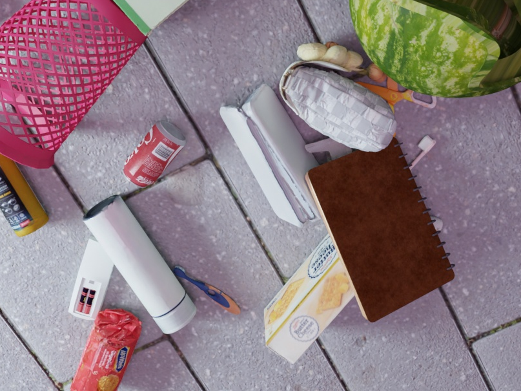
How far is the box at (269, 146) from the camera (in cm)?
86.4
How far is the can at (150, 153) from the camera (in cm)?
87.4
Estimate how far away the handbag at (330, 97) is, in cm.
81.4
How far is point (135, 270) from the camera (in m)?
0.891
